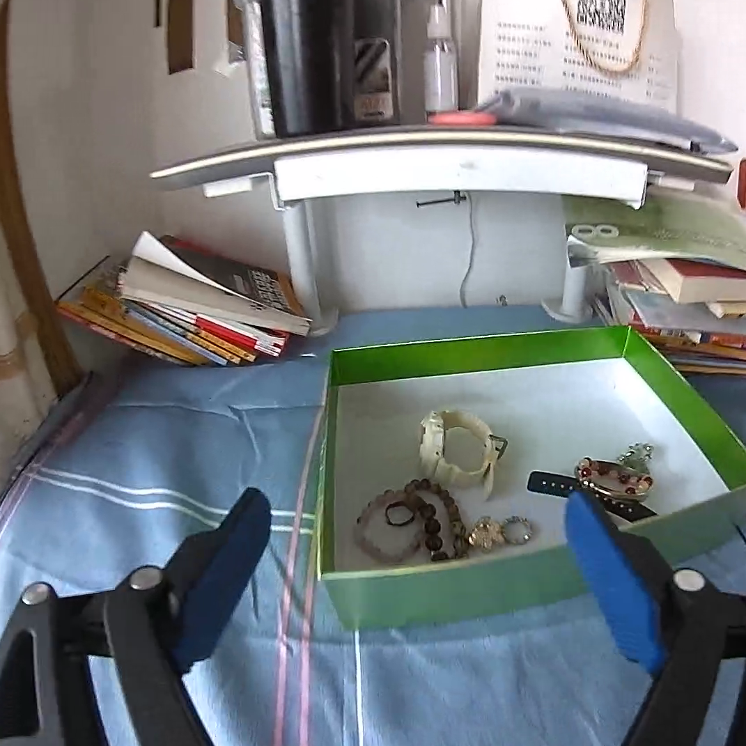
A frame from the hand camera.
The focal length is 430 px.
Operator: If the arm picks up objects in order from the right of the image to the left, which does it grab first, the black tumbler or the cream watch?
Robot: the cream watch
Operator: From the camera's view, does putting your hand on the left side of the cream watch and pushing move the cream watch toward the black tumbler?
Robot: no
Operator: Suppose the image is rotated 180 degrees. Which of the black tumbler or the cream watch would end up nearer the bottom edge?
Robot: the black tumbler
Operator: If the image is revealed gradually from the bottom up, which of the cream watch or the black tumbler appears last?
Robot: the black tumbler
